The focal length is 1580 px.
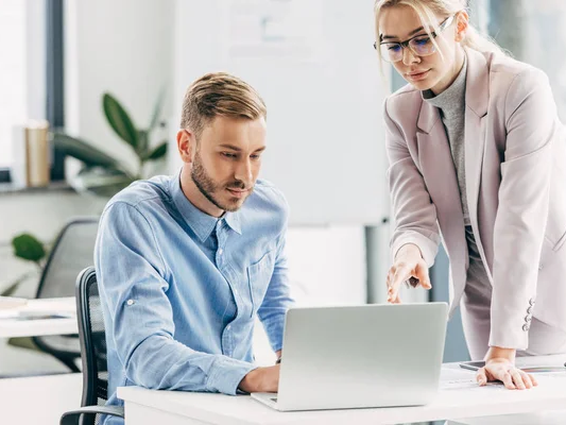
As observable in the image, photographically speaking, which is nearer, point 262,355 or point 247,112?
point 247,112

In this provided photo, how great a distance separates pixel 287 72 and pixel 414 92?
2633 mm

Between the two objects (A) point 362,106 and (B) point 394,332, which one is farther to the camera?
(A) point 362,106

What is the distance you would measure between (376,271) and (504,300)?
12.2 ft

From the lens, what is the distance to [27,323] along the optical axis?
172 inches

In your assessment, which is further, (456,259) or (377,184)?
(377,184)

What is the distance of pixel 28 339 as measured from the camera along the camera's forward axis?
663 centimetres

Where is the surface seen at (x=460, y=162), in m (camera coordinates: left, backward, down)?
(-0.36, -3.25, -0.10)

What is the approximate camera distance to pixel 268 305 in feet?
11.0

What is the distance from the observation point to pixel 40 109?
7701 mm

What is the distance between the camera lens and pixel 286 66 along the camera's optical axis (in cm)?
595

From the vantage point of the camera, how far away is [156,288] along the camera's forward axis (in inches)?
108

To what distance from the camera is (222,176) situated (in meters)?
2.91

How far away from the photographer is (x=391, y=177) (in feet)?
11.2

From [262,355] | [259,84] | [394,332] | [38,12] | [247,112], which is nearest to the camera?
[394,332]

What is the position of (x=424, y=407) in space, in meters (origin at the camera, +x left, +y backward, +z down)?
(-0.22, -2.47, 0.30)

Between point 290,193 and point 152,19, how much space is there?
2093mm

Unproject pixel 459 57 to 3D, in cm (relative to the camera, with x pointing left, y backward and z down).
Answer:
(-35, -317, -31)

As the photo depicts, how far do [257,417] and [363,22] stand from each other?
392 centimetres

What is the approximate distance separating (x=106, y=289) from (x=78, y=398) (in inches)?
68.2

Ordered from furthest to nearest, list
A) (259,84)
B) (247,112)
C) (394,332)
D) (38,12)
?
(38,12), (259,84), (247,112), (394,332)

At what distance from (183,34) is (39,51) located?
2138 millimetres

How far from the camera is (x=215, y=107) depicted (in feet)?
9.59
